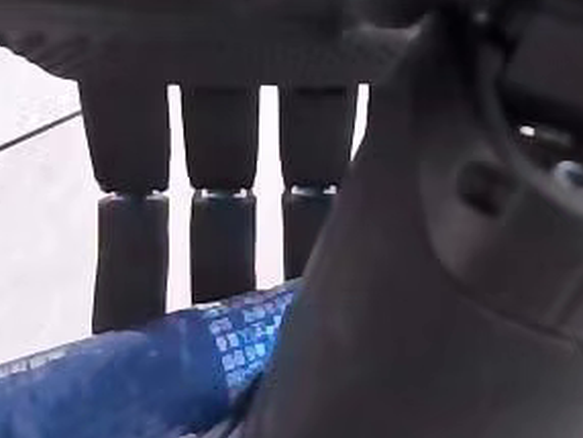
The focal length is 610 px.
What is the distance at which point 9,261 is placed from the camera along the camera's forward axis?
61.4 centimetres

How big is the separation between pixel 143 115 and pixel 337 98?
4.0cm

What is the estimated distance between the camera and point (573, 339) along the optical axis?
0.054 meters

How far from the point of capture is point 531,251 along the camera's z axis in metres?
0.051

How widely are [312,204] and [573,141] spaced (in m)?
0.090

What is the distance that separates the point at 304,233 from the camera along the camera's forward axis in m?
0.145

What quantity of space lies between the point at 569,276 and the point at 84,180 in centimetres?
66.0

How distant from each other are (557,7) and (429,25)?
0.43 inches

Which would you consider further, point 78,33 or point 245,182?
point 245,182

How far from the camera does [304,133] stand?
0.450 ft

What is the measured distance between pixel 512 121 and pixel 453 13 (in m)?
0.011

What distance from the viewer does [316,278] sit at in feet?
0.217

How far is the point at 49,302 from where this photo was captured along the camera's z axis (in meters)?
0.657

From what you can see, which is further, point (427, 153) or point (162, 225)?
point (162, 225)

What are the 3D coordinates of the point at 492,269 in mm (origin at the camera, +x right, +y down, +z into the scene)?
(17, 4, 53)

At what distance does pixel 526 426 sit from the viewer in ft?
0.198

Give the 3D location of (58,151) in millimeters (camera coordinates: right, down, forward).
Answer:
(-238, -67, 633)

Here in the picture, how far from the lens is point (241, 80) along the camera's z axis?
0.353ft

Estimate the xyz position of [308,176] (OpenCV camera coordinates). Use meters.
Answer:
(0.004, -0.009, 0.143)
